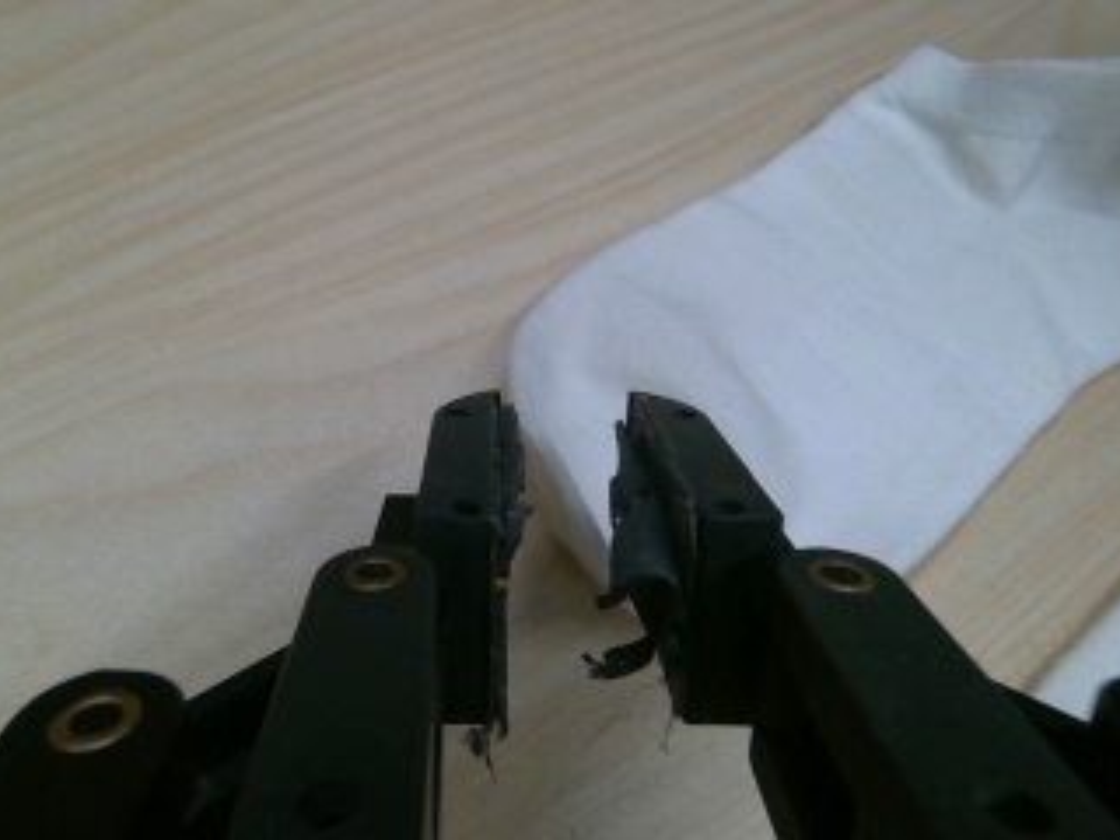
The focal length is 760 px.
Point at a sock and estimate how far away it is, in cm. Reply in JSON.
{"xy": [894, 334], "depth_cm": 15.6}
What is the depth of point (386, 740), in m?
0.05
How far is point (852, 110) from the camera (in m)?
0.18
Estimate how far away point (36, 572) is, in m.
0.12
